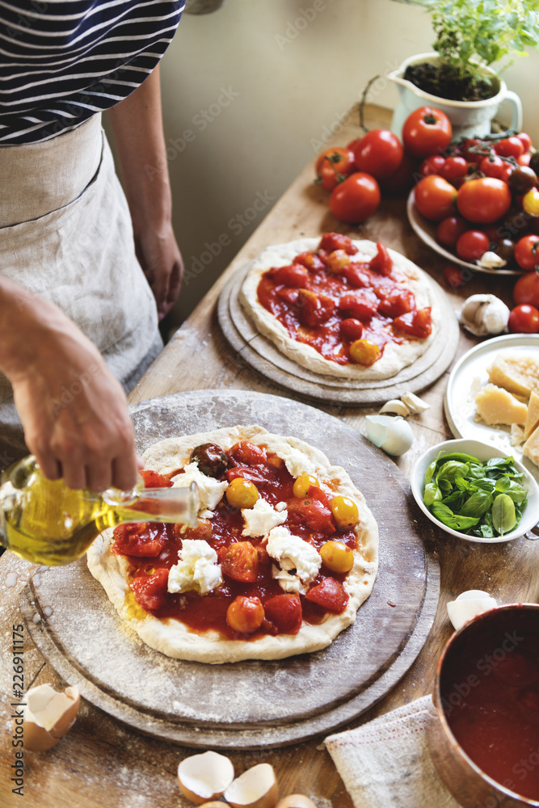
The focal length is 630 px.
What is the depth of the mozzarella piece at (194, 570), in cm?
153.1
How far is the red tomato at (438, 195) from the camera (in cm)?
269.3
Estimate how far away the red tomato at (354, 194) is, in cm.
274.4
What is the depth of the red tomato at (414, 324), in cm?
232.0
